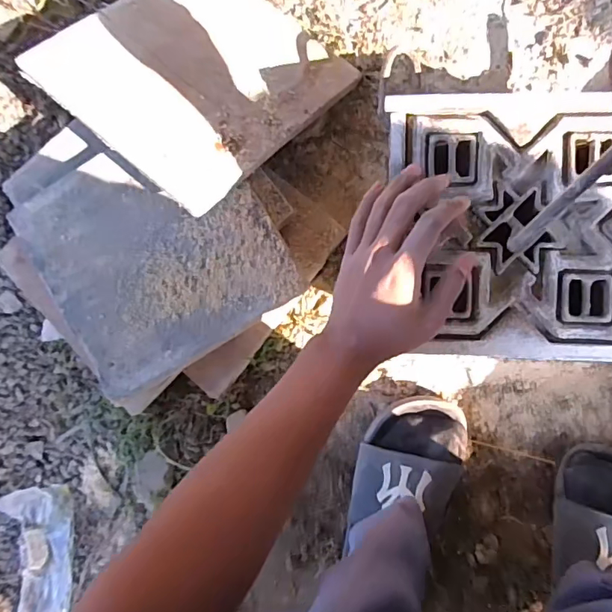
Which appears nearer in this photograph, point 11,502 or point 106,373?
point 106,373

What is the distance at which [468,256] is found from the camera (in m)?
0.37

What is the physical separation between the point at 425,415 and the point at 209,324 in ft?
0.85

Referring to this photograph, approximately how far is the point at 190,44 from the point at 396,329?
396 mm

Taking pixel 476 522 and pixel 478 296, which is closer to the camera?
pixel 478 296

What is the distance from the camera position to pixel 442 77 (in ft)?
1.75

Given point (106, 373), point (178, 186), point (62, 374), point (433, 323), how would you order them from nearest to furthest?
point (433, 323), point (178, 186), point (106, 373), point (62, 374)

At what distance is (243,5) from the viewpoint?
57.8 centimetres

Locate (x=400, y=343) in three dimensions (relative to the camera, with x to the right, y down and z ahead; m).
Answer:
(0.078, 0.030, 0.385)

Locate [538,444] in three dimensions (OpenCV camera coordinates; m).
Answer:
(0.266, 0.159, 0.520)

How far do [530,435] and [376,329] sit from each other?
27.5 centimetres

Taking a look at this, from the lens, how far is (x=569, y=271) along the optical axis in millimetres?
387

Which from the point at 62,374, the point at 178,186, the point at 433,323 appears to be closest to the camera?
the point at 433,323

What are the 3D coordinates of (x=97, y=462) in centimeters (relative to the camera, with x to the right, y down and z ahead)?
(-25.0, 19.3, 64.9)

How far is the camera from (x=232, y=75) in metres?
0.54

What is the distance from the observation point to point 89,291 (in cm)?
57.0

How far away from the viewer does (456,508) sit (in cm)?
53.8

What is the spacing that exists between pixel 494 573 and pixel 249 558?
1.120 ft

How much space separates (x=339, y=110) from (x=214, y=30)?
6.27 inches

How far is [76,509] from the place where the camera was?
0.67m

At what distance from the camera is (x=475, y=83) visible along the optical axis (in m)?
0.52

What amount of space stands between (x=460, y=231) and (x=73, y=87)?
1.337 feet

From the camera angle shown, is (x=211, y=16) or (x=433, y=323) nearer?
(x=433, y=323)
